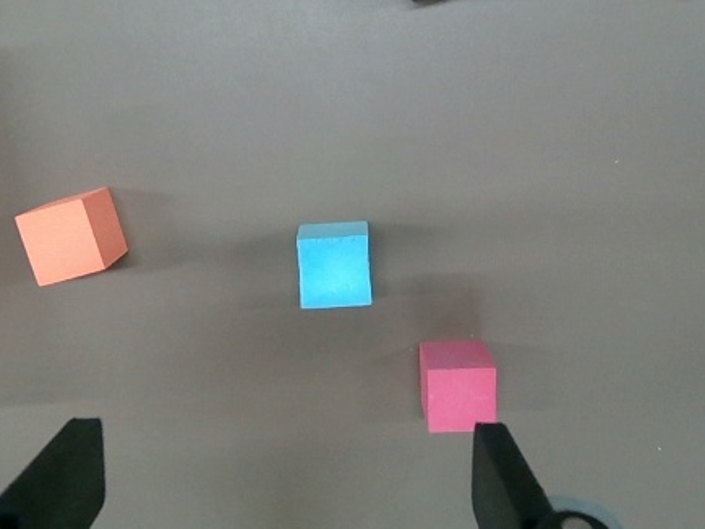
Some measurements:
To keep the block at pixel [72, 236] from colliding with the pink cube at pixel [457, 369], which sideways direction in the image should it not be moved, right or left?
Right.
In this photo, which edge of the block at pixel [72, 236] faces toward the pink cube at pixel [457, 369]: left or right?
Right.
